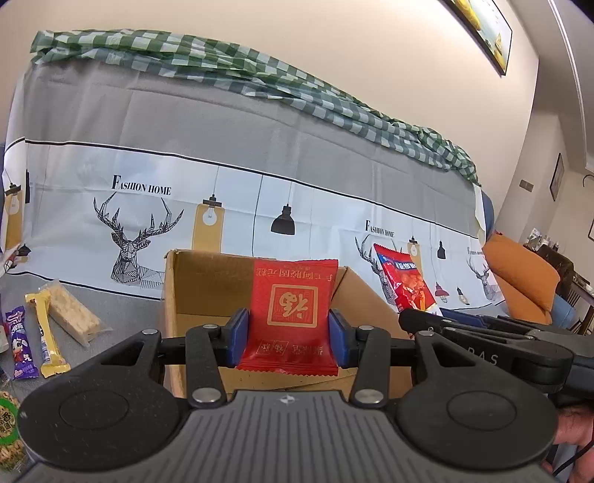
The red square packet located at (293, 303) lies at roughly 5.4 inches from the camera.
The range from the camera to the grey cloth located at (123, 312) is 13.7 inches.
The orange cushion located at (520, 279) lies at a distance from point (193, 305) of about 51.1 inches.
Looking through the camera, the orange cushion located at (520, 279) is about 36.0 inches away.
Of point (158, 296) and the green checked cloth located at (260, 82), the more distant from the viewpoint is the green checked cloth located at (260, 82).
